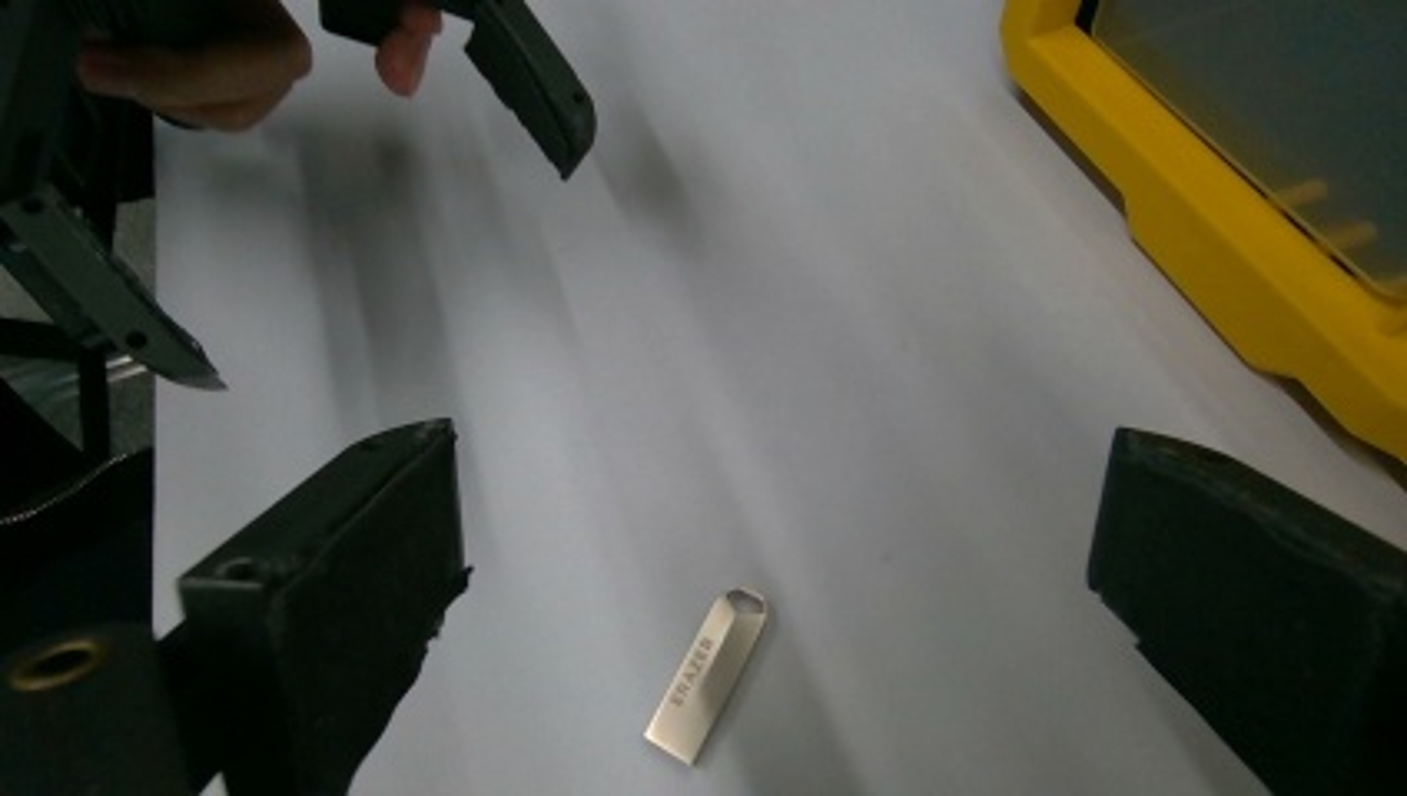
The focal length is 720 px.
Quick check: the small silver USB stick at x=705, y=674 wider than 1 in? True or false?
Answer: False.
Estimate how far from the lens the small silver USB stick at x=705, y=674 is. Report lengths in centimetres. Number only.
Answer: 15.8
